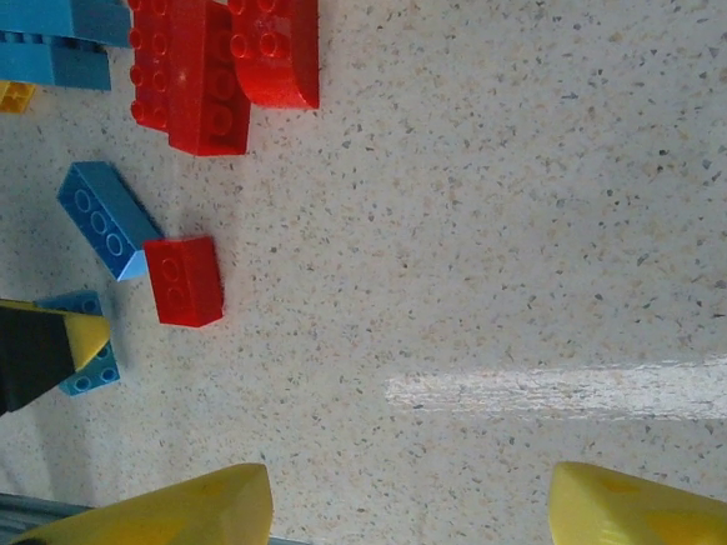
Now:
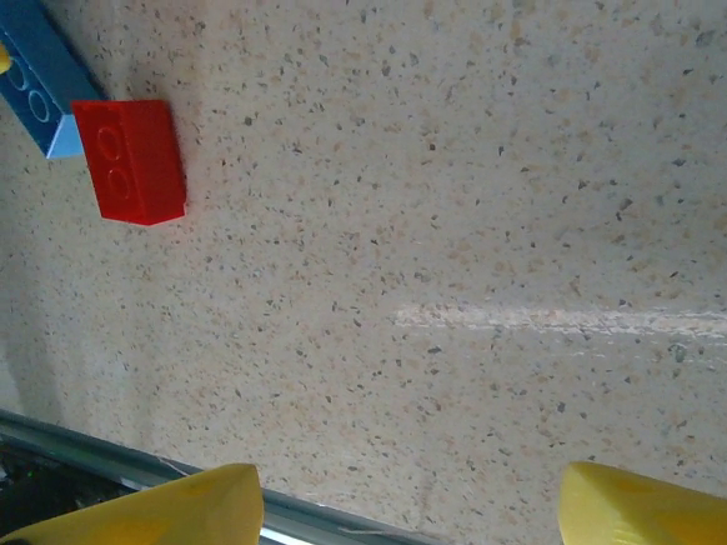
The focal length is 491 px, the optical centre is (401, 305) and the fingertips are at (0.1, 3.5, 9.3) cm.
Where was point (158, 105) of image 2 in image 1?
[205, 240]
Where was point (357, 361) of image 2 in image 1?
[361, 420]
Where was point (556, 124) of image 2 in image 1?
[483, 250]
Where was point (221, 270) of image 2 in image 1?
[251, 357]
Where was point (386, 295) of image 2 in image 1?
[380, 368]
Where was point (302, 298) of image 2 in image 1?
[316, 374]
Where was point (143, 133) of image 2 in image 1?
[196, 261]
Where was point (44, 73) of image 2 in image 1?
[121, 221]
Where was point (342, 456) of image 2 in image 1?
[352, 501]
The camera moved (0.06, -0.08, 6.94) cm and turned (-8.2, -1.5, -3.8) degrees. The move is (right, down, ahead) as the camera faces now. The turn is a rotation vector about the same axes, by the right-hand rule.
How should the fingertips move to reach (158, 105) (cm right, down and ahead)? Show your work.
Match in image 1: (205, 240)
Lens distortion: small
Corrected for the turn = (205, 240) rotated by (8.2, 1.5, 3.8) degrees = (221, 155)
Parallax in x = 221 - 158 = 63 px
Pixels from centre = 221 - 401 = -180 px
Depth = (focal length * move right - pixels from centre * move ahead) / parallax = (491 * 0.06 - (-180) * 6.94) / 63 = (29.46 - (-1249.2)) / 63 = 1278.66 / 63 = 20.3 cm
Right of the camera ≈ -10.2 cm
Down from the camera ≈ -8.3 cm
From the fingertips = (right, down, depth) - fingertips = (-10.2, -8.3, 20.3) - (0.1, 3.5, 9.3) = (-10.3, -11.8, 11.0) cm
Would closing now pinch that exact spot? no
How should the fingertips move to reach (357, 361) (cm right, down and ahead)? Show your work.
Match in image 1: (361, 420)
Lens distortion: small
Corrected for the turn = (361, 420) rotated by (8.2, 1.5, 3.8) degrees = (370, 345)
Parallax in y = 345 - 361 = -16 px
Pixels from centre = 345 - 305 = 40 px
Depth = (focal length * move down - pixels from centre * move ahead) / parallax = (491 * (-0.08) - 40 * 6.94) / (-16) = (-39.28 - 277.6) / (-16) = -316.88 / (-16) = 19.8 cm
Right of the camera = (x - centre x) * depth / focal length = (357 - 401) * 19.8 / 491 = -1.8 cm
Down from the camera = (y - centre y) * depth / focal length = (361 - 305) * 19.8 / 491 = 2.3 cm
From the fingertips = (right, down, depth) - fingertips = (-1.8, 2.3, 19.8) - (0.1, 3.5, 9.3) = (-1.9, -1.2, 10.5) cm
Would closing now pinch that exact spot? no
